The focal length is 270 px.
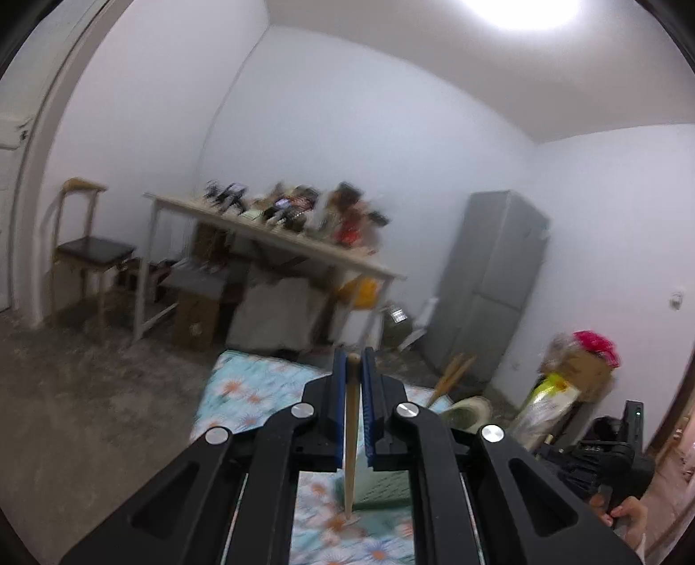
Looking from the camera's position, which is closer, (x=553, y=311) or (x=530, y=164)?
(x=553, y=311)

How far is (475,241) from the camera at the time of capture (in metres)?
2.14

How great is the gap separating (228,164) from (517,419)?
2.96 meters

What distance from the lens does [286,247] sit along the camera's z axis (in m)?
1.08

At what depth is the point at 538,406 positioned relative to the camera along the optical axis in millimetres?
1224

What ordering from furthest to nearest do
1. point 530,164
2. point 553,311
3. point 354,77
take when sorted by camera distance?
point 530,164 → point 354,77 → point 553,311

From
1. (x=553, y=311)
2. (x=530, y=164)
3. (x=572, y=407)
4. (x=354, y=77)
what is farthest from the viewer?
(x=530, y=164)

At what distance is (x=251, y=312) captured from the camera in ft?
4.71

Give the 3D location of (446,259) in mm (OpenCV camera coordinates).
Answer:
(942, -219, 2493)

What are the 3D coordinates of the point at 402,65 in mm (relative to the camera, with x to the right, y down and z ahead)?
(550, -2228, 2109)

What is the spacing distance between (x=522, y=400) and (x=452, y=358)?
77.9 centimetres

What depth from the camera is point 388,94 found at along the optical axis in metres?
2.16

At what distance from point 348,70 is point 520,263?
7.791ft

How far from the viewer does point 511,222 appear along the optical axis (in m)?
1.86

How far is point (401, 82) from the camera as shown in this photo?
214.4cm

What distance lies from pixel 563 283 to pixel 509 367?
913 millimetres

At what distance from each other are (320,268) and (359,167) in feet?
3.22

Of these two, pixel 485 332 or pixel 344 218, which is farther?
pixel 485 332

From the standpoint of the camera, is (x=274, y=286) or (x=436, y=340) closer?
(x=274, y=286)

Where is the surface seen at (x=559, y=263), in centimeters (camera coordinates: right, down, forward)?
(185.3, -18.9, 186.3)

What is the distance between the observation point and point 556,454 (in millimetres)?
229

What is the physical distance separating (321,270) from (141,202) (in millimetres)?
1484

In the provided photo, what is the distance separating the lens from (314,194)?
2.09 meters
